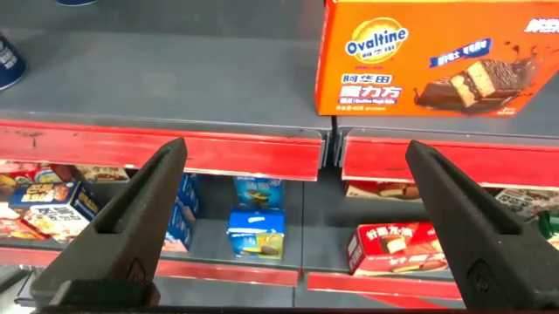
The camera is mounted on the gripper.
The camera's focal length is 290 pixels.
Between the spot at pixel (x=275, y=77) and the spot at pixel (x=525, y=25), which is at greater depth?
the spot at pixel (x=275, y=77)
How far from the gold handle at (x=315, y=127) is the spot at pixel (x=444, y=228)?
not visible
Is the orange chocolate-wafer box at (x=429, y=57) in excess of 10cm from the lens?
yes
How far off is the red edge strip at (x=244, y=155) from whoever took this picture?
approx. 25.2cm
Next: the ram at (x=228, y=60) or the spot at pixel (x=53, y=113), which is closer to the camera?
ram not found
